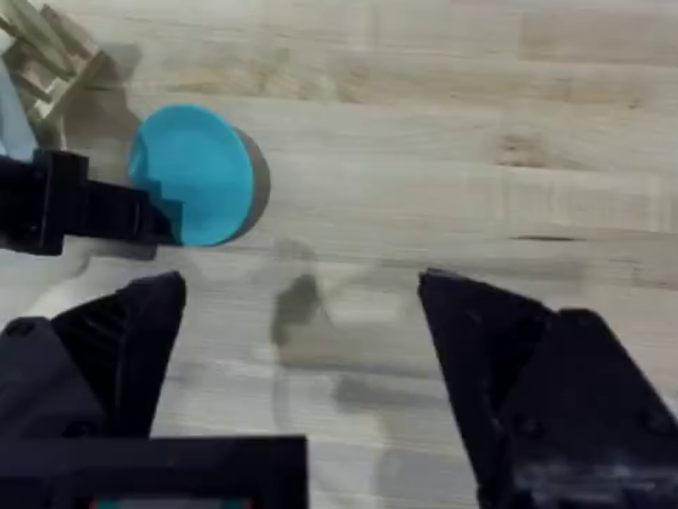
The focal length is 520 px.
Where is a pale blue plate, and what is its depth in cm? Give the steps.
Pixel: (189, 163)
Endpoints: (151, 115), (239, 229)
Apparent span = √((239 − 151)² + (229 − 115)²) = 144 px
True span ≈ 11.4 cm
Depth = focal length × true span ÷ apparent span = 520 × 11.4 ÷ 144 = 41.2 cm
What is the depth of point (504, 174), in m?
0.42
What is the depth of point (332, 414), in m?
0.42
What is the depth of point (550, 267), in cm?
41.5
